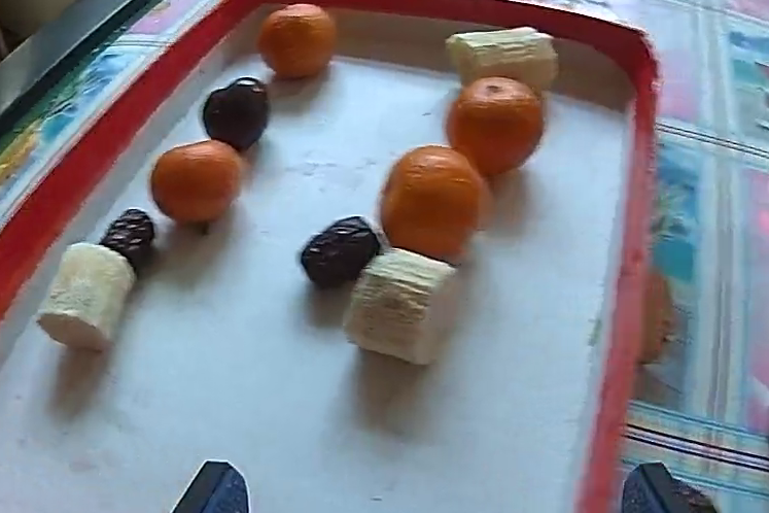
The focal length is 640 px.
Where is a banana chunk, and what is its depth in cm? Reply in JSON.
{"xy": [404, 297], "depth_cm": 16.7}
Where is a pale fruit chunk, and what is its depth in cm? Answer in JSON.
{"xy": [83, 301], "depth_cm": 17.2}
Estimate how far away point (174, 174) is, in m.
0.200
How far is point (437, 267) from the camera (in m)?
0.175
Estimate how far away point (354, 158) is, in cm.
24.0
